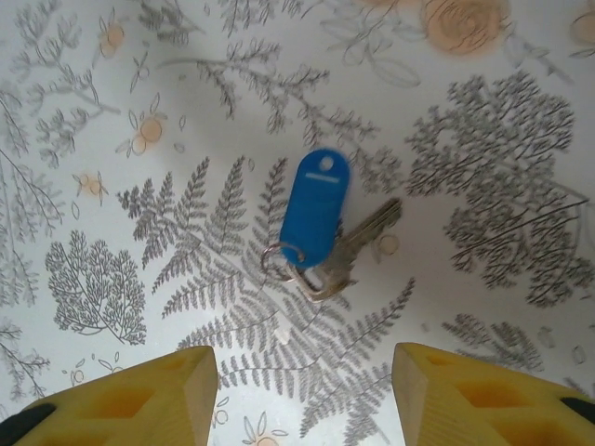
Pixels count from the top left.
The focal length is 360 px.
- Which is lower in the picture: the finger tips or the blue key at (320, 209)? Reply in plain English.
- The finger tips are lower in the picture.
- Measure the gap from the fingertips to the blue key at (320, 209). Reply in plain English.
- From the end effector fingertips to the blue key at (320, 209) it is 0.066 meters.
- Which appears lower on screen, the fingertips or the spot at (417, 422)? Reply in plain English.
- In the frame, the spot at (417, 422) appears lower than the fingertips.
